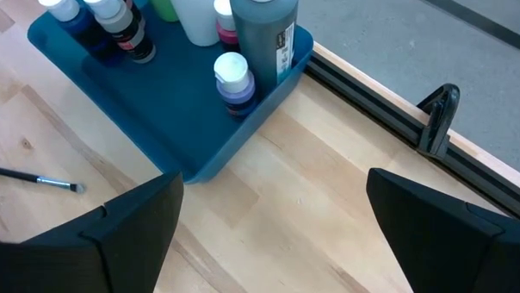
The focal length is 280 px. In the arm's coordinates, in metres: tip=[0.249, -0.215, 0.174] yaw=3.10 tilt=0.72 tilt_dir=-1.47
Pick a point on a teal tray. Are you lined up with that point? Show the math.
Teal tray: at (180, 112)
Spot straight below the gripper: (288, 217)
Offset right in the picture ≈ -0.120 m
Offset up in the picture ≈ 0.116 m
Picture right, in the arm's axes = (cos(yaw), sin(yaw)) = (cos(3.10), sin(3.10)) = (-0.999, 0.042)
Picture up, in the arm's axes = (-sin(yaw), cos(yaw)) = (-0.042, -0.999)
Move = offset right × picture right + offset up × picture up = -0.120 × (-0.999, 0.042) + 0.116 × (-0.042, -0.999) = (0.115, -0.121) m
Goal = tip + move = (0.249, -0.215) + (0.115, -0.121) = (0.364, -0.336) m
Length of the move = √(0.115² + (-0.121)²) = 0.167 m
Lined up (within 0.02 m)? 0.167 ≥ 0.02, so no
